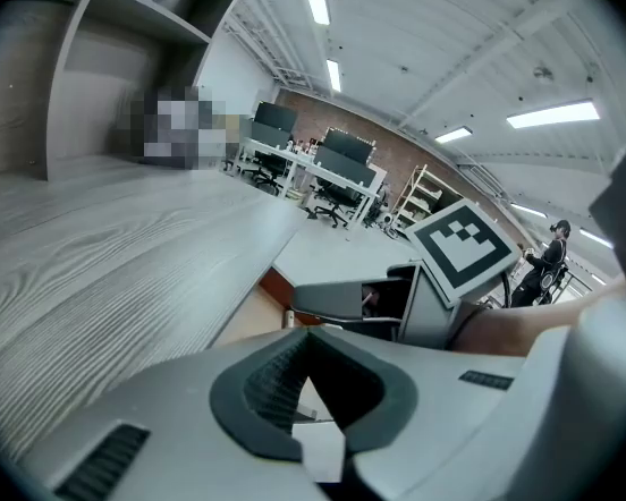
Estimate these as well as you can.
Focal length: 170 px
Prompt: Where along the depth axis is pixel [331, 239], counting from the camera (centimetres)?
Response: 222.9

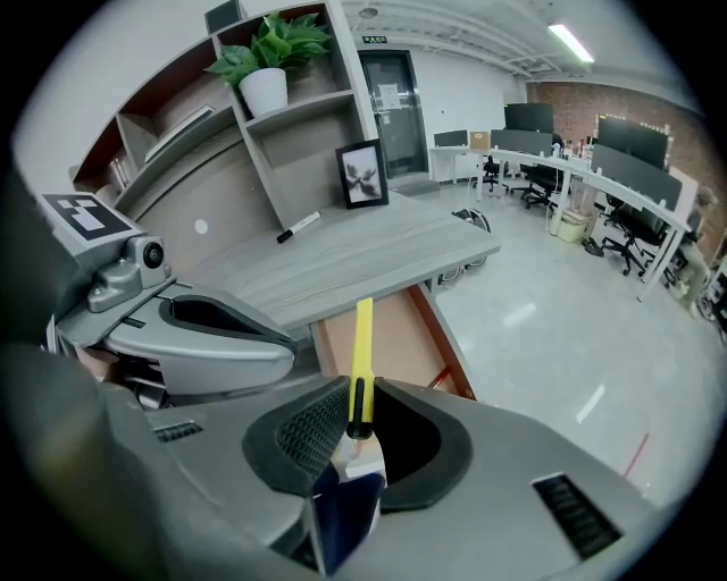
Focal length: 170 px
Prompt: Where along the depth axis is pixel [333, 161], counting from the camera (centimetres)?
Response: 43.4

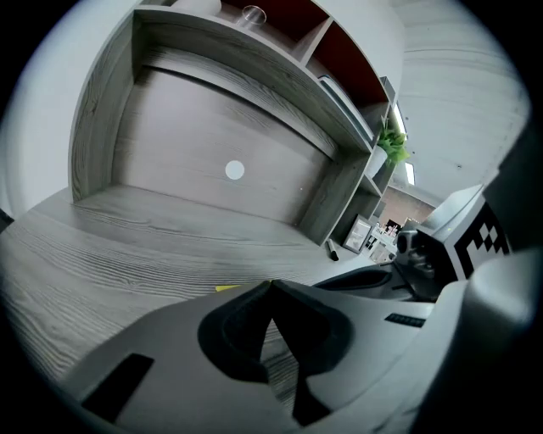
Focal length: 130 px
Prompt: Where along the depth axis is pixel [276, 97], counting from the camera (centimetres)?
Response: 24.0

